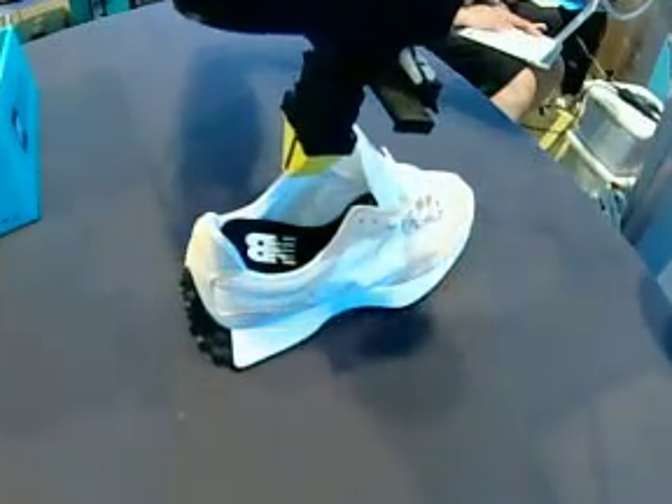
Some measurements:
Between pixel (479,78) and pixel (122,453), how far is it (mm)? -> 1377 mm
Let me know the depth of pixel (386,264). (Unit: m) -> 0.394 m
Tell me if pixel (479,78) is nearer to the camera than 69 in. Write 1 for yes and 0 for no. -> 1
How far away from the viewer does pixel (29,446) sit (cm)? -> 31.9 cm
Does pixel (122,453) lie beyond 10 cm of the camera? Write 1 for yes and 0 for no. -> 1
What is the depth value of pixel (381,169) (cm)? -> 36.6 cm
